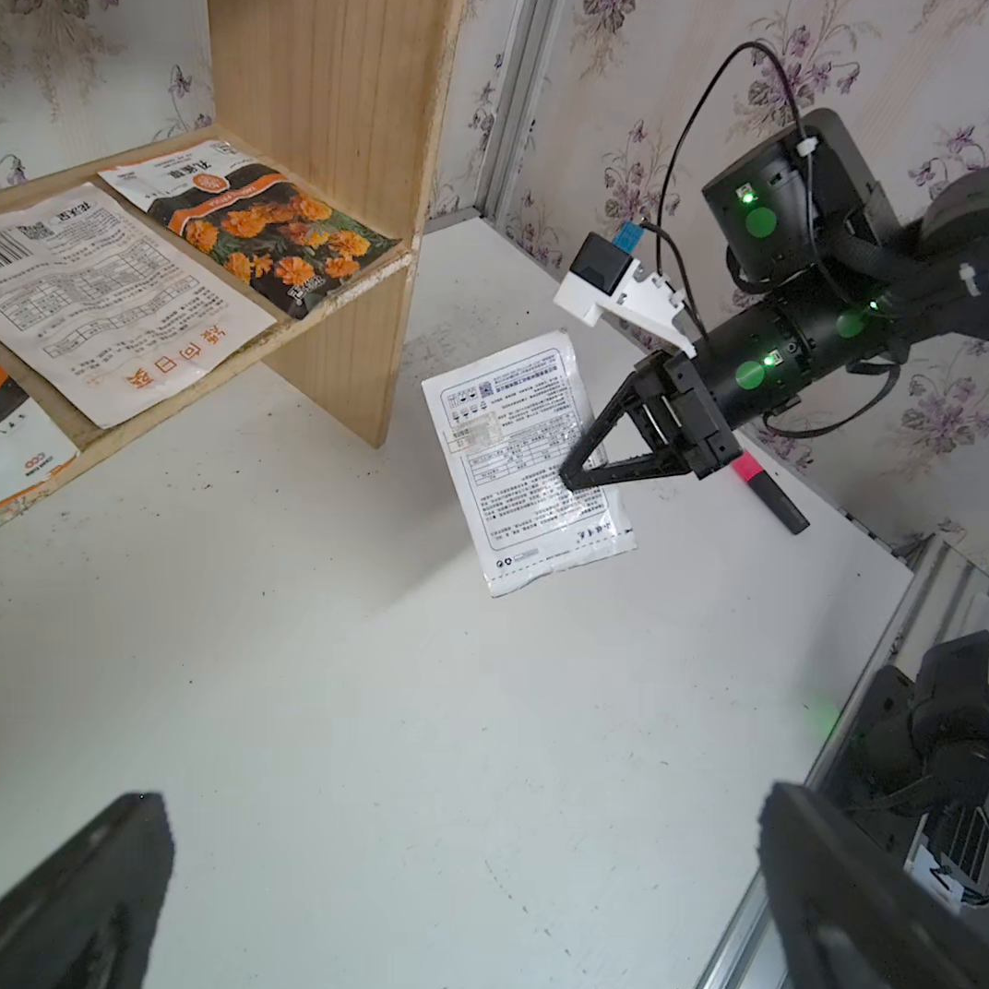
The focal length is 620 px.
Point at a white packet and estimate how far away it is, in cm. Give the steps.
Position in the image: (512, 414)
Edges: (492, 355), (564, 568)
Apparent size = √((564 - 492)² + (568 - 355)²) = 225 px
Physical size ≈ 14.1 cm
Distance = focal length · physical size / apparent size = 620 · 14.1 / 225 = 38.9 cm
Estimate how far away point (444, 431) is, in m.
0.39
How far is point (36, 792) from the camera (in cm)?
39.0
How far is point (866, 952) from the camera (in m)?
0.07
